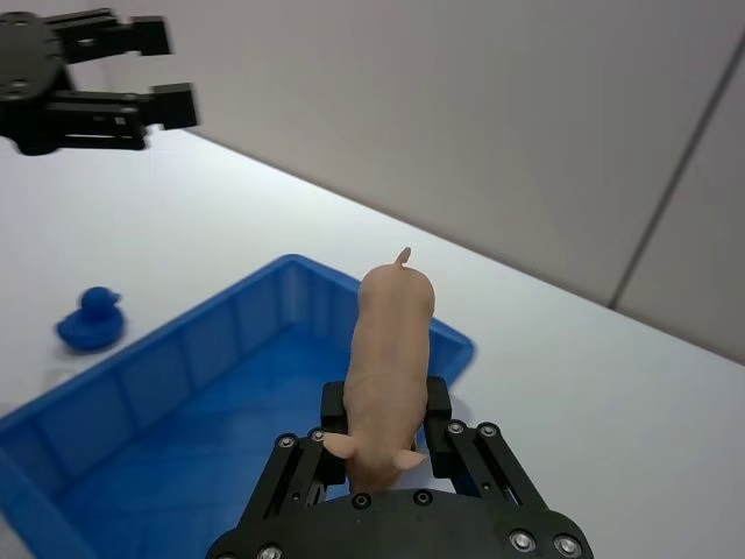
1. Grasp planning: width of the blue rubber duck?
5.3 centimeters.
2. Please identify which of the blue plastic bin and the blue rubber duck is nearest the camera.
The blue plastic bin.
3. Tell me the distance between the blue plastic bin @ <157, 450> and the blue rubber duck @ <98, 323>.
13.5 centimeters.
